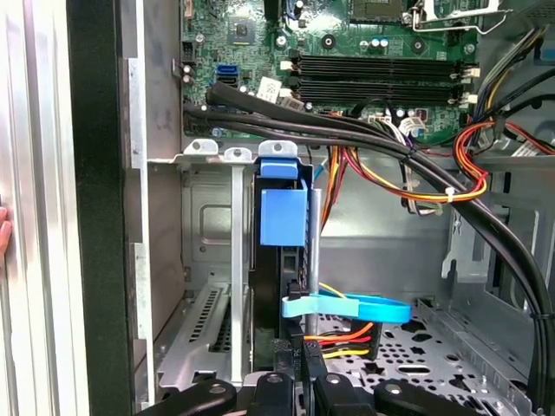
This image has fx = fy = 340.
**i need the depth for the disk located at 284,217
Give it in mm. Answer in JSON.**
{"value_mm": 158}

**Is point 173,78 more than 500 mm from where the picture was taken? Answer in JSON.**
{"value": false}

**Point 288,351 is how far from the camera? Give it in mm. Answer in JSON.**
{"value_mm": 145}

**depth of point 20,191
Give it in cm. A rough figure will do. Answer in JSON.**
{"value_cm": 31}

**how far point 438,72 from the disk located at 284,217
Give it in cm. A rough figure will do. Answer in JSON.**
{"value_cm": 21}

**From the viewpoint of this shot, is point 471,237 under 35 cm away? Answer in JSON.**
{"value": true}

